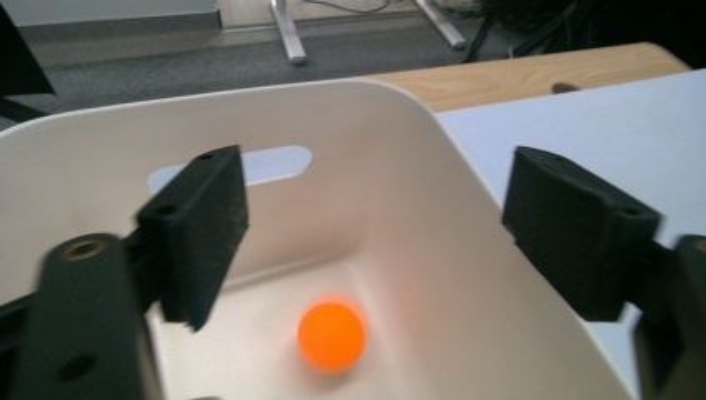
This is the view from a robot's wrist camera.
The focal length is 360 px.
the spot at pixel <585, 140> vs the spot at pixel <332, 97> farther: The spot at pixel <585, 140>.
line length the spot at pixel <295, 135> to the spot at pixel <585, 140>: 35.7 cm.
depth to the spot at pixel <72, 155>: 14.8 cm.
farther object (the spot at pixel <65, 164> | the spot at pixel <630, 220>): The spot at pixel <65, 164>.
the spot at pixel <295, 135> distance to camera: 18.4 cm.
